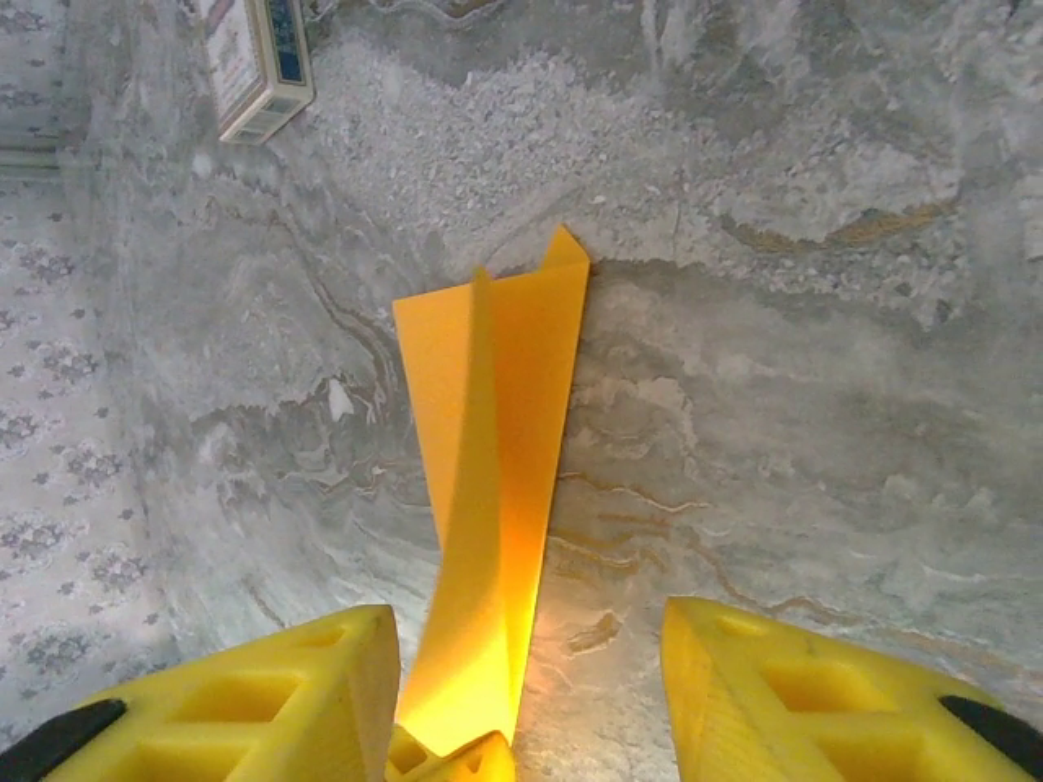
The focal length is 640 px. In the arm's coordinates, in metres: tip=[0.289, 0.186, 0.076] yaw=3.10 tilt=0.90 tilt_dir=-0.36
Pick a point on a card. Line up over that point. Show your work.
Card: pixel (261, 67)
Going straight down, the gripper lands at: (754, 521)
Offset right in the picture ≈ -0.183 m
Offset up in the picture ≈ 0.125 m
Picture right, in the arm's axes = (cos(yaw), sin(yaw)) = (cos(3.10), sin(3.10)) = (-0.999, 0.042)
Picture up, in the arm's axes = (-sin(yaw), cos(yaw)) = (-0.042, -0.999)
Move = offset right × picture right + offset up × picture up = -0.183 × (-0.999, 0.042) + 0.125 × (-0.042, -0.999) = (0.178, -0.133) m
New position = tip + move = (0.289, 0.186) + (0.178, -0.133) = (0.467, 0.053) m
Length of the move = √(0.178² + (-0.133)²) = 0.222 m
Already lined up (within 0.02 m)? 0.222 ≥ 0.02, so no
